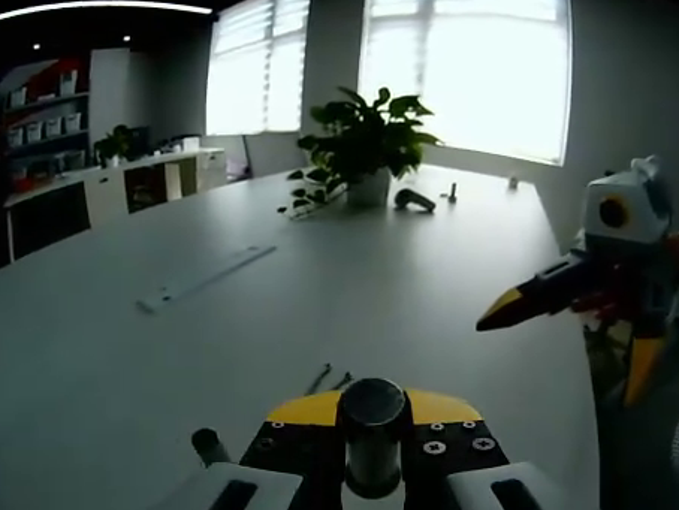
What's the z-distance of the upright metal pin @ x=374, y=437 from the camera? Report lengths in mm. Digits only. 88
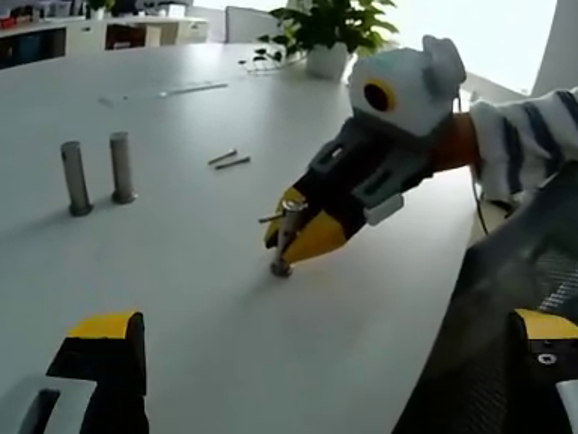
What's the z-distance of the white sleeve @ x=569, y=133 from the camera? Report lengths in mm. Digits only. 202
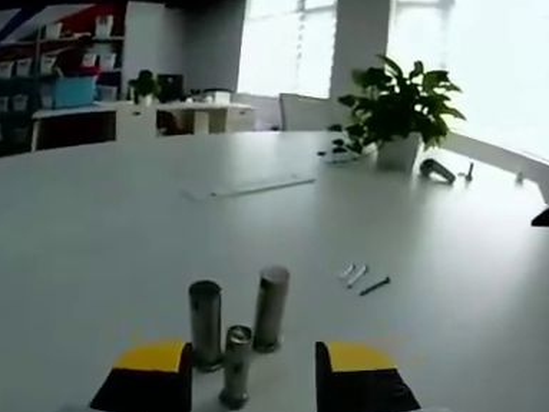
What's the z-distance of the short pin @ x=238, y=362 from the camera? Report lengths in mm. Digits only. 140
